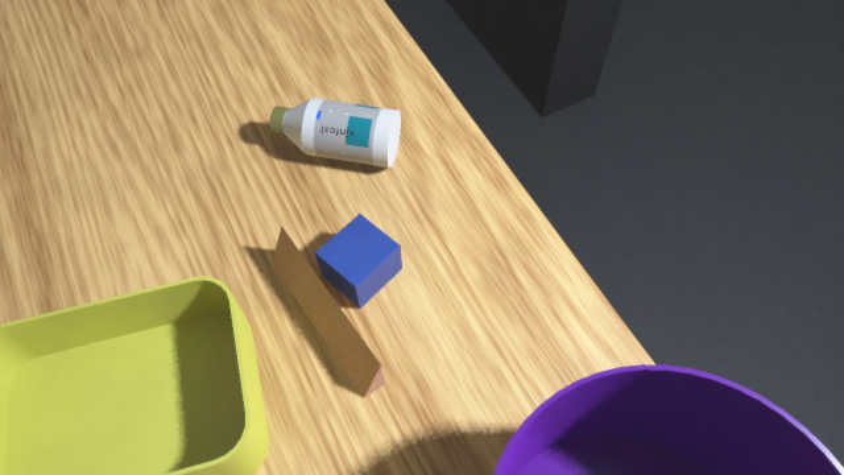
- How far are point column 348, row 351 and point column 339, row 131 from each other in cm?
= 21.5
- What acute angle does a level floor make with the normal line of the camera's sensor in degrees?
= 59
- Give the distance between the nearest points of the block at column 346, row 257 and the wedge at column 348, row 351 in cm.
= 1.0
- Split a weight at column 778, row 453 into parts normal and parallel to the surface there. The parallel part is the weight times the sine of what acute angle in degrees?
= 87
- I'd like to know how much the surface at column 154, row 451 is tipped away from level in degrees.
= 0
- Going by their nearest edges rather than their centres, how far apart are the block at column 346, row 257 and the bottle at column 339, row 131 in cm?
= 7.2
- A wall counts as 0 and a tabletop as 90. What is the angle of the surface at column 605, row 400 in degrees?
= 3
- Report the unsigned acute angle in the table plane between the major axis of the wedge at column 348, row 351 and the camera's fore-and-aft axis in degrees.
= 35
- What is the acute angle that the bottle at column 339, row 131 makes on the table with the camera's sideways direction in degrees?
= 12
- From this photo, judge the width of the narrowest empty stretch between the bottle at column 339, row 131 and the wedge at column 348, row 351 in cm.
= 10.1
